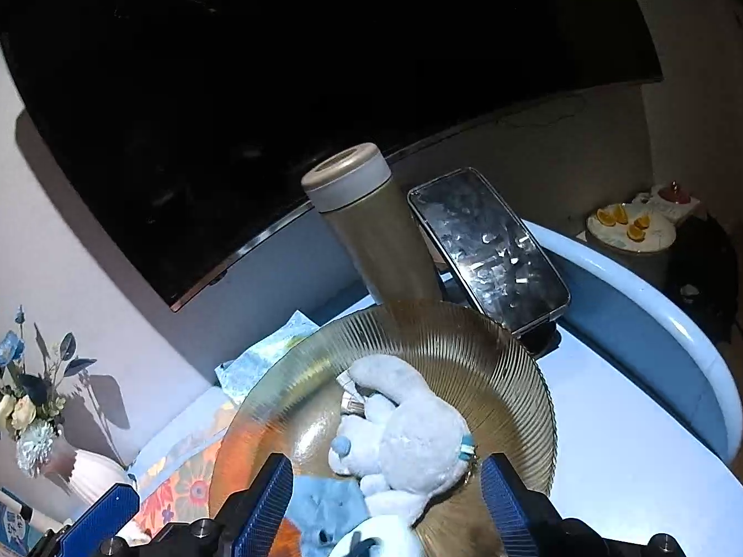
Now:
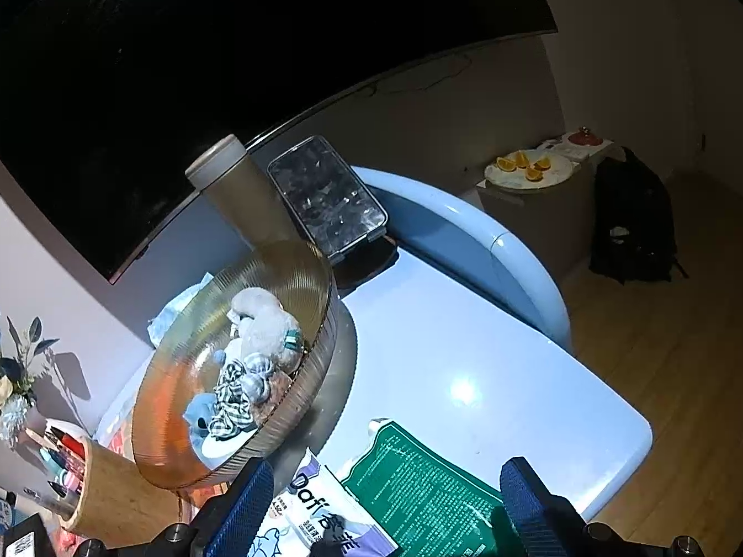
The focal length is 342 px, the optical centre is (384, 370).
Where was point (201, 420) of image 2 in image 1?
[323, 532]
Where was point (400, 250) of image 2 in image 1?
[561, 330]
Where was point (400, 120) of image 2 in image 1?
[518, 158]
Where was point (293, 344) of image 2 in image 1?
[468, 454]
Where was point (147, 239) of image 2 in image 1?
[226, 262]
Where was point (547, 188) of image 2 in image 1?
[653, 252]
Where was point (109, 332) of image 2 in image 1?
[160, 360]
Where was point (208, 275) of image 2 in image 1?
[300, 316]
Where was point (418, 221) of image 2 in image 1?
[607, 308]
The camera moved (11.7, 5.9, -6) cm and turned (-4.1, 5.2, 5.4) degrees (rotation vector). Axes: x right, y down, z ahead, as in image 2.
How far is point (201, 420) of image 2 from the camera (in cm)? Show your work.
In image 1: (323, 532)
Lens distortion: too large to triangulate
Depth by eye ≈ 28.9 cm
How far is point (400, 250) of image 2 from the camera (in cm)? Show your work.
In image 1: (561, 330)
Lens distortion: too large to triangulate
Depth by eye ≈ 36.1 cm
